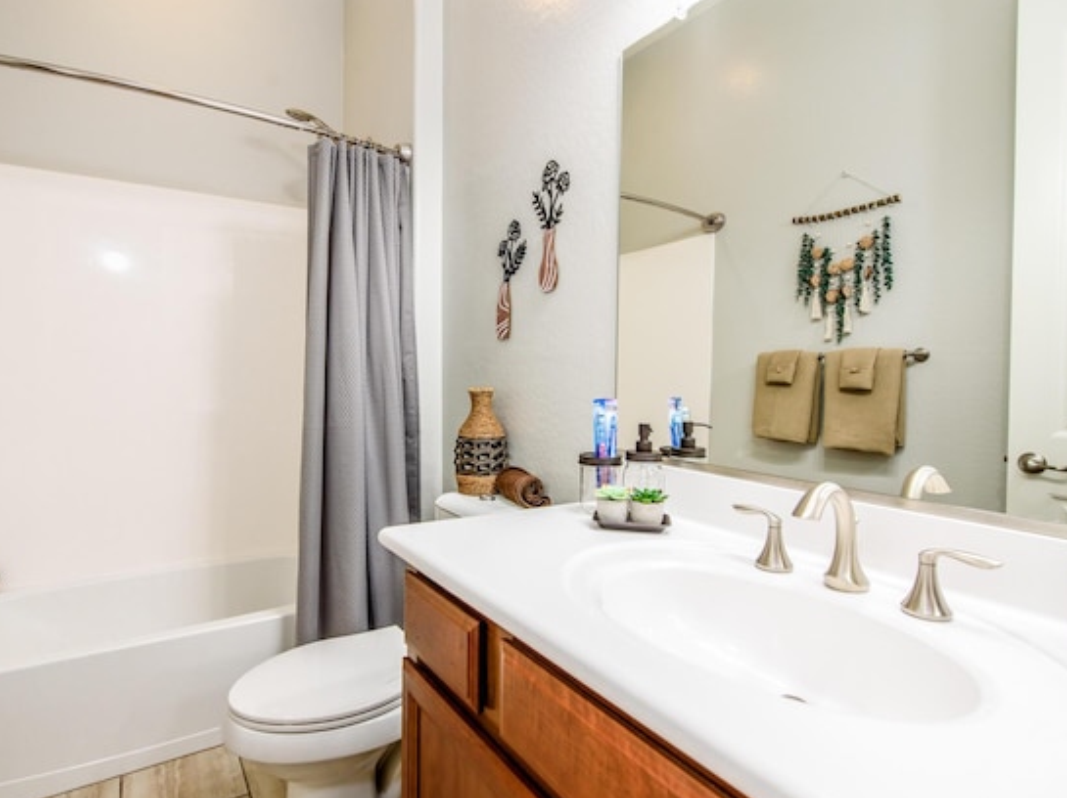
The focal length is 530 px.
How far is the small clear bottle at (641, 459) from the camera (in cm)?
110.8
